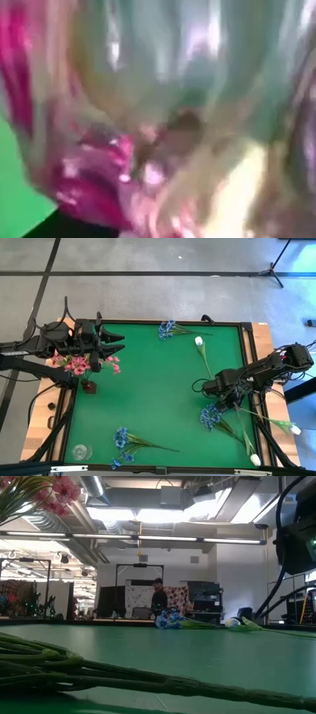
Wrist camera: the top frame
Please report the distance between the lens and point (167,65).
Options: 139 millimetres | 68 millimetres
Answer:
68 millimetres
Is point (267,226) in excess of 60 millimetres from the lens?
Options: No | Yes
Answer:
Yes
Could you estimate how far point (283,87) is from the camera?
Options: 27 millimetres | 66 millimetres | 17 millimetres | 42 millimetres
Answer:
66 millimetres
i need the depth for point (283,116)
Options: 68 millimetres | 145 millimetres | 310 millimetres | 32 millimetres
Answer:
68 millimetres
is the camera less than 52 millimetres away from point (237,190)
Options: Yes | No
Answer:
No
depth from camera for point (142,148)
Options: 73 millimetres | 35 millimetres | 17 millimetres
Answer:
73 millimetres
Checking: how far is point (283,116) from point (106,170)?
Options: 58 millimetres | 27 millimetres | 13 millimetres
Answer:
27 millimetres
